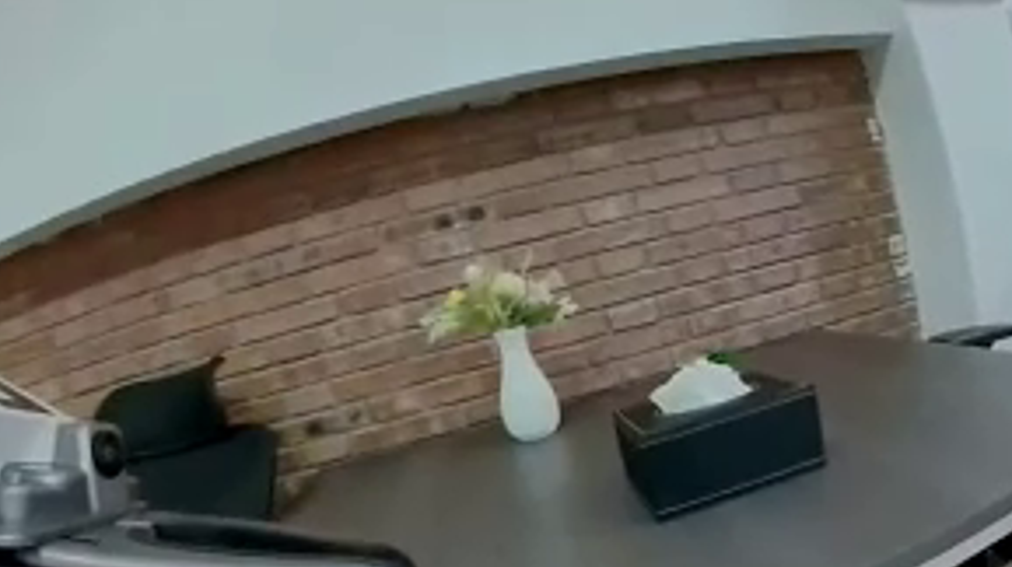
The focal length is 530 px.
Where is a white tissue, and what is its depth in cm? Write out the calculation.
Position in the image: (705, 383)
Edge pixels: (651, 395), (736, 374)
Span in the image = sqrt((736 - 651)**2 + (395 - 374)**2) = 88 px
True span ~ 10.3 cm
Distance = focal length * true span / span in the image = 530 * 10.3 / 88 = 62.0 cm
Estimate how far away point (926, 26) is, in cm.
102.0
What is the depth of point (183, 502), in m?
0.796
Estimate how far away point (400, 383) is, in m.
1.089
